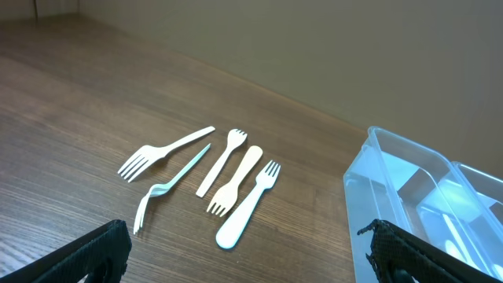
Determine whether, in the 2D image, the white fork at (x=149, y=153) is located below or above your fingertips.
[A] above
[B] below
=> A
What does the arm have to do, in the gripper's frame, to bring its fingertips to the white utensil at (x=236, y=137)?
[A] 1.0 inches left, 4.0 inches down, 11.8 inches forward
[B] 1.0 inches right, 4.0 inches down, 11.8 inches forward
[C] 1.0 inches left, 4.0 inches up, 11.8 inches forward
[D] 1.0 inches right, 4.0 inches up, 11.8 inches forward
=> A
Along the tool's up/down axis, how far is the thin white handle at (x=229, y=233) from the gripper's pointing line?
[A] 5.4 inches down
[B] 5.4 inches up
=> A
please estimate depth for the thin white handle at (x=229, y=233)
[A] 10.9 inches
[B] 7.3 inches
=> A
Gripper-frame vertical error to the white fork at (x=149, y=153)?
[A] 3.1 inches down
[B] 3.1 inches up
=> A
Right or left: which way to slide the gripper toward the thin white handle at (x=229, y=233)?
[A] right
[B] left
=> B
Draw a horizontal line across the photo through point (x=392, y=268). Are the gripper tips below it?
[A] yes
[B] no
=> B
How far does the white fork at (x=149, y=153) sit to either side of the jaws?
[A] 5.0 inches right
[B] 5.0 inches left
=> B
